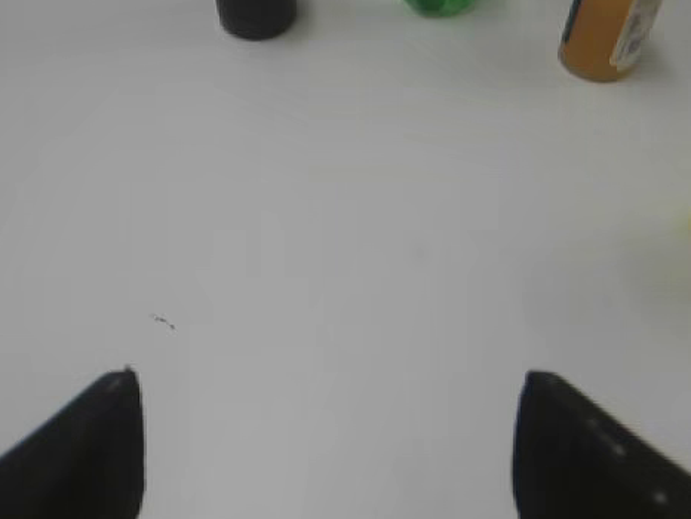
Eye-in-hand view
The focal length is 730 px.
Distance between the spot at pixel (653, 469) and the spot at pixel (224, 469) please
In inches, please. 10.9
What's the z-distance of the spot at pixel (224, 469) from the camera? In inches, please. 13.3
What's the length of the vector from the spot at pixel (346, 94) to the spot at pixel (426, 258)? In inches, please. 5.6
Checking: how far is the spot at pixel (653, 469) from my camera right now? In inches, please. 3.5
Between the spot at pixel (104, 405) and the spot at pixel (306, 138), how far is it? In inches, please. 14.6
Which is more close to camera, the spot at pixel (104, 405) or the spot at pixel (346, 94)? spot at pixel (104, 405)
